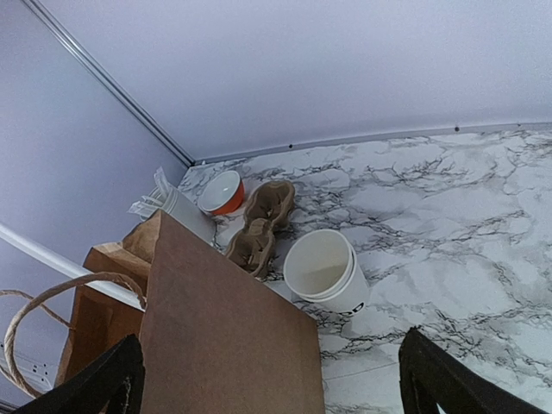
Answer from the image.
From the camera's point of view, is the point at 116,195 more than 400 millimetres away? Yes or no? yes
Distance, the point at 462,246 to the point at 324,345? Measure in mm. approx. 247 millimetres
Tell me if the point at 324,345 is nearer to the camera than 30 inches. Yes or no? yes
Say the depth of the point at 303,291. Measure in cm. approx. 34.7 centimetres
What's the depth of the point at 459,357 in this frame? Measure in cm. approx. 28.2 centimetres
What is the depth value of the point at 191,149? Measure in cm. approx. 99.6 centimetres
